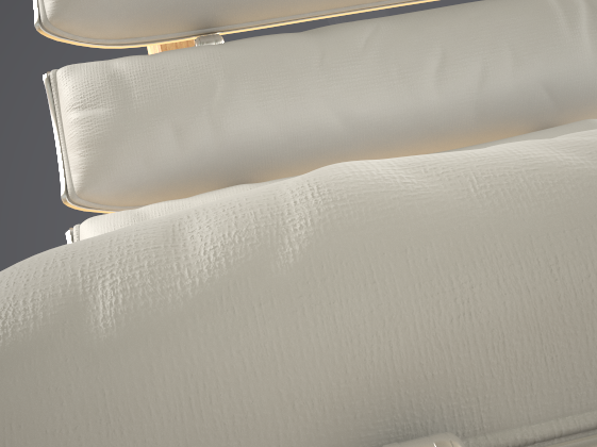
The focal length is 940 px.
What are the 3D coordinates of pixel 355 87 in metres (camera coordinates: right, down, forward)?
(0.05, -0.11, 0.78)

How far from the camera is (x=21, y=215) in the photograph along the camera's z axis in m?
1.83

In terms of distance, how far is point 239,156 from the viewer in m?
0.77

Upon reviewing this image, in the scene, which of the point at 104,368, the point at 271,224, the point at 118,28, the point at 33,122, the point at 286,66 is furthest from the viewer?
the point at 33,122

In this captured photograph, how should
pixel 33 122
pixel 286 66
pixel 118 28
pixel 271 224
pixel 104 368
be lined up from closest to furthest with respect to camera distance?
pixel 104 368
pixel 271 224
pixel 286 66
pixel 118 28
pixel 33 122

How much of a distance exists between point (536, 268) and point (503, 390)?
0.04 meters

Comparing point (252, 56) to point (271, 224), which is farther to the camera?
point (252, 56)

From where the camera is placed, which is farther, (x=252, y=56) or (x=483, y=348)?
(x=252, y=56)

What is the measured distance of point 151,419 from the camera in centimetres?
25

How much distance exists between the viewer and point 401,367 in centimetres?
26

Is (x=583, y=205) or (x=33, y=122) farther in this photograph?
(x=33, y=122)

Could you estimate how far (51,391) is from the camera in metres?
0.25

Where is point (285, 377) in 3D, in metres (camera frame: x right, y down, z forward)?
(0.00, 0.04, 0.25)

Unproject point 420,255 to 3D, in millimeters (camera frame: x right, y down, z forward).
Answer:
(35, 9, 265)

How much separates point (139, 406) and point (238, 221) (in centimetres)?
6

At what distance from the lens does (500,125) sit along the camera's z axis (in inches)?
32.1

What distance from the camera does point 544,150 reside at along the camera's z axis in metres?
0.30

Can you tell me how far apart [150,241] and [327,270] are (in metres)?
0.05

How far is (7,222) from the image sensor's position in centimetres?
181

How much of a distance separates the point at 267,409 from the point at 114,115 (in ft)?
1.78

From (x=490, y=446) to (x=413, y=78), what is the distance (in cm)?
56

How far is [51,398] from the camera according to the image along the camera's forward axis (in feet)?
0.81

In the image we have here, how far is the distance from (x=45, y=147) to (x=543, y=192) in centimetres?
168
